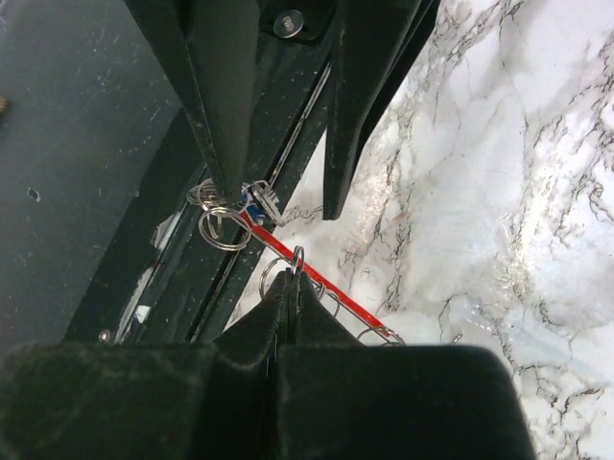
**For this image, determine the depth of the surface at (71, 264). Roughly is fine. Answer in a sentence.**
Its depth is about 0.38 m.

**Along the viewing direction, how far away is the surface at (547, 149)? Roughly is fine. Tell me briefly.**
About 0.26 m.

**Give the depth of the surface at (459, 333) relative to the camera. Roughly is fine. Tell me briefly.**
About 0.26 m.

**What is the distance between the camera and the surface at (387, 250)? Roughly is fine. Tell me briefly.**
Estimated at 0.28 m.

